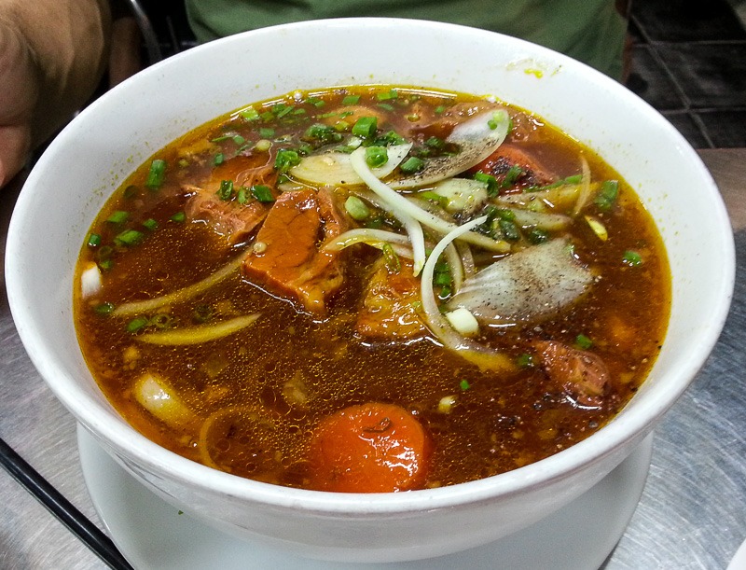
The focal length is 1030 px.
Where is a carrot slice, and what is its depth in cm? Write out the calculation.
Position in the image: (369, 451)
Edges: (310, 456), (429, 445)
Size in pixels = sqrt((429 - 310)^2 + (456 - 445)^2) = 120 px
Real size ≈ 3.0 cm
Distance = focal length * real size / size in pixels = 1030 * 3.0 / 120 = 25.8 cm
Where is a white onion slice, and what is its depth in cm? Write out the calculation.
Position in the image: (442, 322)
Edges: (436, 243), (479, 367)
Size in pixels = sqrt((479 - 436)^2 + (367 - 243)^2) = 131 px
Real size ≈ 3.6 cm
Distance = focal length * real size / size in pixels = 1030 * 3.6 / 131 = 28.3 cm
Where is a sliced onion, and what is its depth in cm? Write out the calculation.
Position in the image: (415, 210)
Edges: (352, 161), (506, 251)
Size in pixels = sqrt((506 - 352)^2 + (251 - 161)^2) = 178 px
Real size ≈ 5.3 cm
Distance = focal length * real size / size in pixels = 1030 * 5.3 / 178 = 30.7 cm
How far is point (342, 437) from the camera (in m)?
0.261
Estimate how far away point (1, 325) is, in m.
0.368
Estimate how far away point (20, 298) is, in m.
0.249
